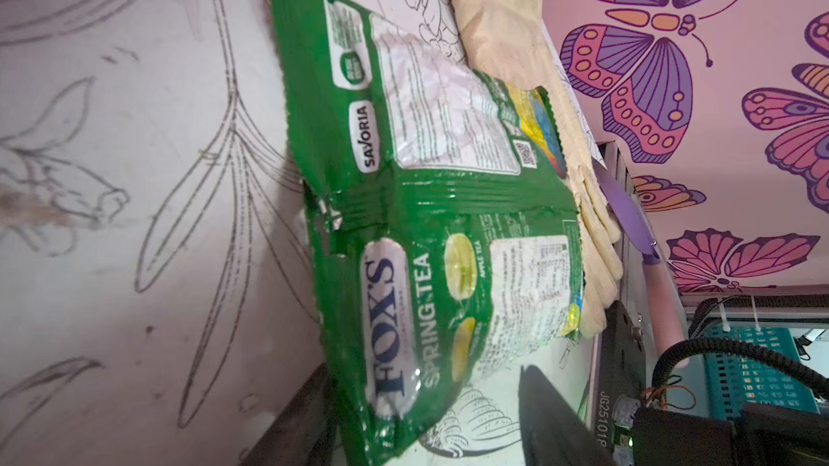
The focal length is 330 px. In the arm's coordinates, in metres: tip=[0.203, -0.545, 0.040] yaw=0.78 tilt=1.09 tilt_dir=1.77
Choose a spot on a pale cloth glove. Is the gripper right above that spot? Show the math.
Pale cloth glove: pixel (506, 21)
Spot straight below the gripper: (431, 383)
Offset right in the picture ≈ 0.081 m
Offset up in the picture ≈ 0.196 m
Picture right, in the arm's axes = (cos(yaw), sin(yaw)) = (cos(0.78), sin(0.78)) = (0.711, 0.703)
Picture up, in the arm's axes = (-sin(yaw), cos(yaw)) = (-0.703, 0.711)
Move = offset right · picture right + offset up · picture up = 0.081 · (0.711, 0.703) + 0.196 · (-0.703, 0.711) = (-0.080, 0.196) m
New position = tip + move = (0.203, -0.545) + (-0.080, 0.196) = (0.123, -0.349) m
Distance to move = √((-0.080)² + 0.196²) = 0.212 m
Lined up (within 0.02 m)? 0.212 ≥ 0.02, so no
